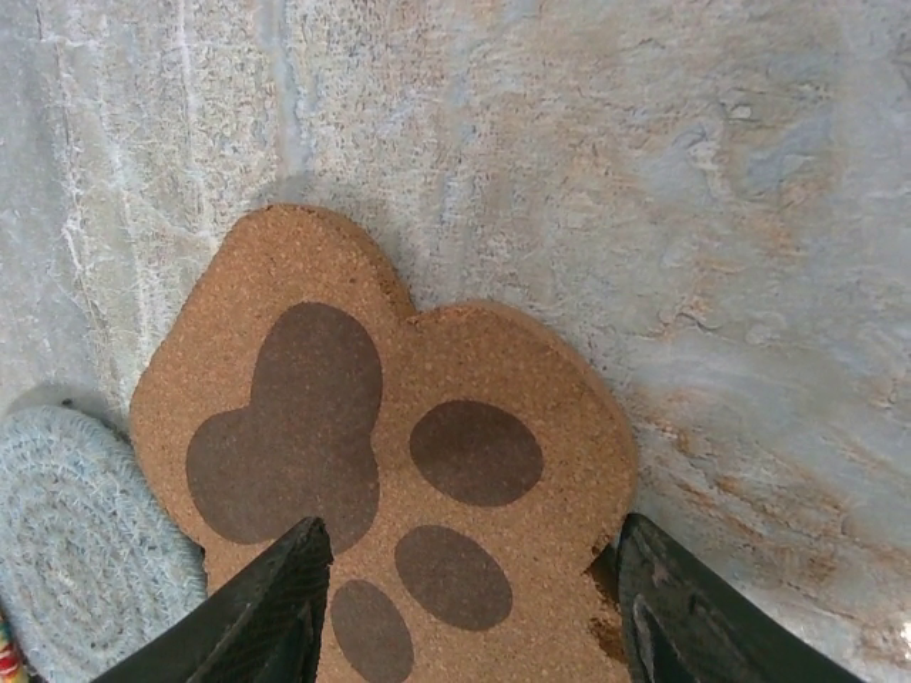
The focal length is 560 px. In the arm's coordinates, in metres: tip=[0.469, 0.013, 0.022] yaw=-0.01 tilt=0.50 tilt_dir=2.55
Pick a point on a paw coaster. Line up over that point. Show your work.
Paw coaster: at (385, 454)
Spot straight below the gripper: (487, 528)
Gap right in the picture ≈ -0.021 m
Gap up in the picture ≈ 0.011 m
Picture right, in the arm's axes = (cos(yaw), sin(yaw)) = (cos(-0.01), sin(-0.01)) = (1.000, -0.010)
Picture up, in the arm's axes = (-sin(yaw), cos(yaw)) = (0.010, 1.000)
Move = gap right · picture right + gap up · picture up = -0.021 · (1.000, -0.010) + 0.011 · (0.010, 1.000) = (-0.021, 0.011) m
New position = tip + move = (0.469, 0.013) + (-0.021, 0.011) = (0.448, 0.024) m
Length of the move = √((-0.021)² + 0.011²) = 0.024 m
Lined up to begin with (within 0.02 m)? 0.024 ≥ 0.02, so no
